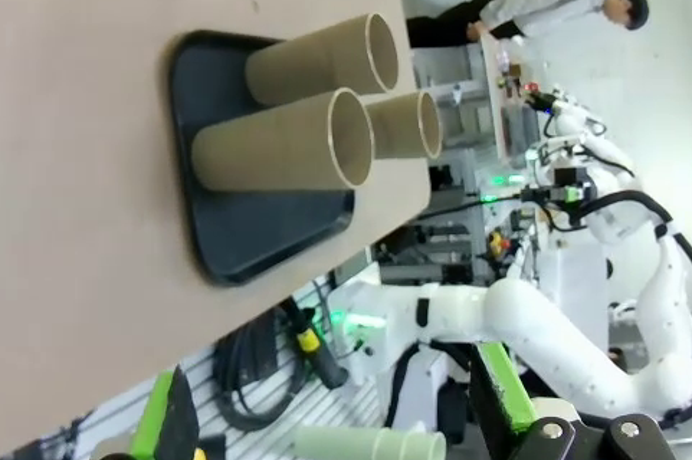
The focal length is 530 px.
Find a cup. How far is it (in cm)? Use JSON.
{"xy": [351, 53], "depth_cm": 50.4}
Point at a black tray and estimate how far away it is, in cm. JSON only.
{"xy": [245, 233], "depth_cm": 56.0}
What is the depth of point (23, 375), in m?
0.320
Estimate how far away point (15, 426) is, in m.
0.304
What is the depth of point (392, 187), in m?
0.937
